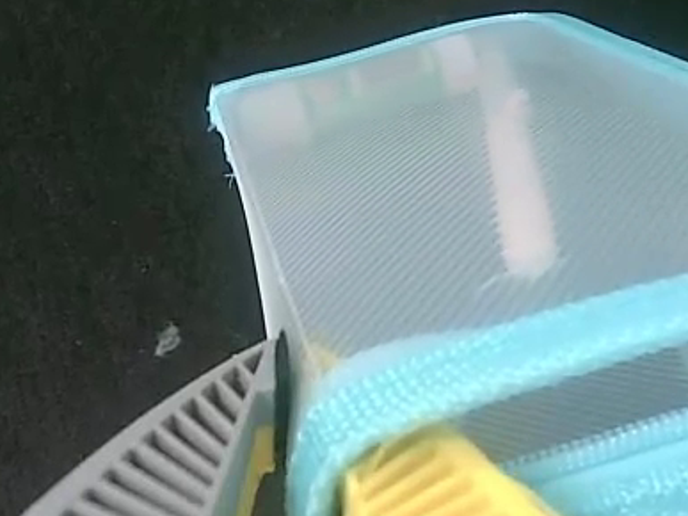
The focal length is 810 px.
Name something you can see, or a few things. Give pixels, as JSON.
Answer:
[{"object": "zip", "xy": [653, 429]}]

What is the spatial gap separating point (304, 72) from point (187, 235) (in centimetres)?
7.3

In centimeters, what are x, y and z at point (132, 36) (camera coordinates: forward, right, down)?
(29.7, -7.7, -8.1)

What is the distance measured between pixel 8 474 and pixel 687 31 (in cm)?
29.4

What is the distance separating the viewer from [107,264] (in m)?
0.30

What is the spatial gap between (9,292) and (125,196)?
0.180ft

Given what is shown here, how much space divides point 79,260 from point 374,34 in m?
0.14

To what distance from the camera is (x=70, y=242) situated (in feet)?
0.98

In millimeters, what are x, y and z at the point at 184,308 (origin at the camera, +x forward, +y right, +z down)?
(297, -58, 18)

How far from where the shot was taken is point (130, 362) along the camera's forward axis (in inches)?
11.73

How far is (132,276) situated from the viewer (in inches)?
11.71

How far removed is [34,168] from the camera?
0.982 ft

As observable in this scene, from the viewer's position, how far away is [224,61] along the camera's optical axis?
0.29 metres

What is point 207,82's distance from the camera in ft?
0.97

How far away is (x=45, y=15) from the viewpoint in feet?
0.98
